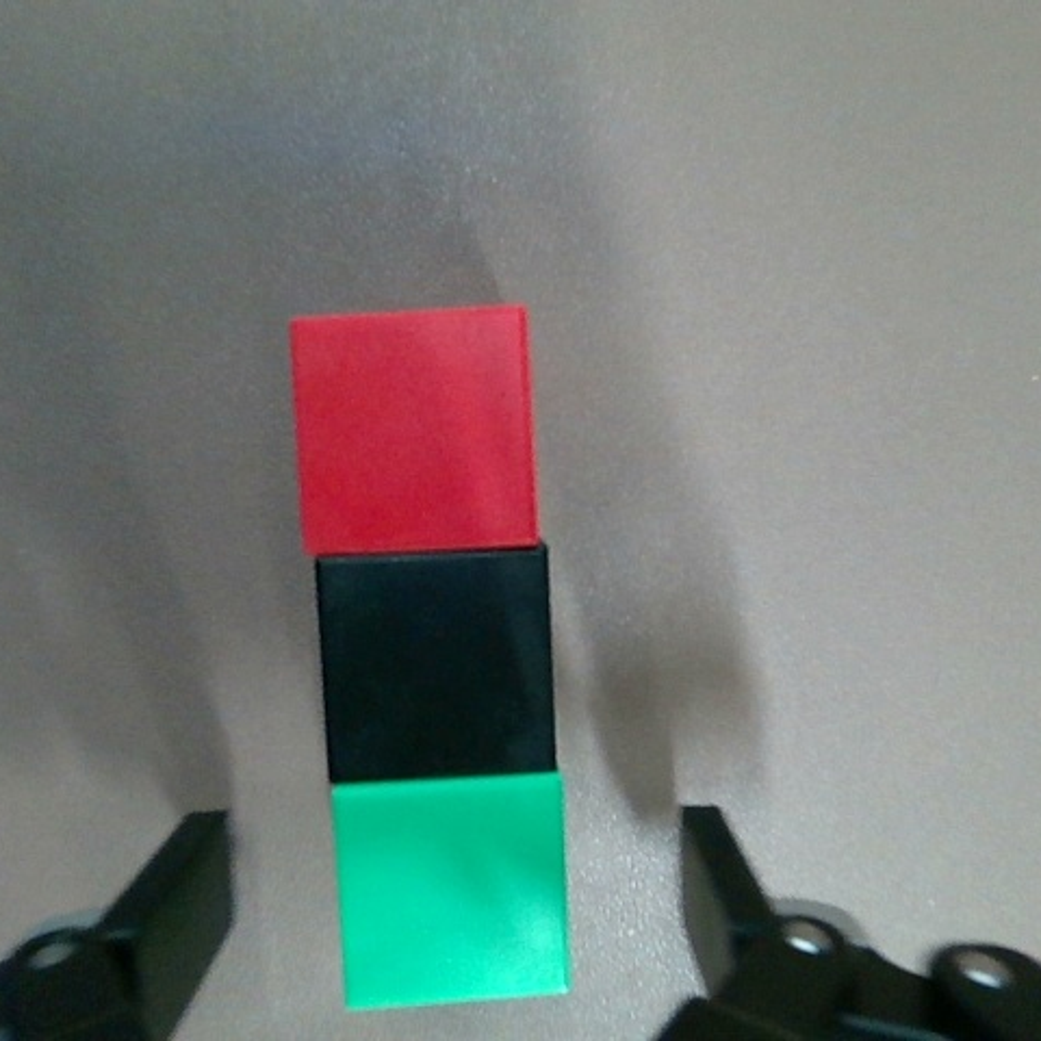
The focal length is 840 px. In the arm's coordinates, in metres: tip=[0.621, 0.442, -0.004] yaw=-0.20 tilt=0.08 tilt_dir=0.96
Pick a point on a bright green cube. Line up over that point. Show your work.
Bright green cube: at (450, 862)
Going straight down, the gripper lands at: (455, 829)
Error right in the picture ~ 0.001 m
Error up in the picture ~ 0.011 m (measured in the arm's xy plane; from this camera angle, the point appears below the landing spot)
Picture right, in the arm's axes = (cos(yaw), sin(yaw)) = (cos(-0.20), sin(-0.20)) = (0.980, -0.199)
Picture up, in the arm's axes = (-sin(yaw), cos(yaw)) = (0.199, 0.980)
Move = error right * picture right + error up * picture up = 0.001 * (0.980, -0.199) + 0.011 * (0.199, 0.980) = (0.003, 0.011) m
New position = tip + move = (0.621, 0.442) + (0.003, 0.011) = (0.624, 0.453) m
Distance to move = sqrt(0.003**2 + 0.011**2) = 0.011 m
Lined up already (within 0.02 m)? 0.011 < 0.02, so yes
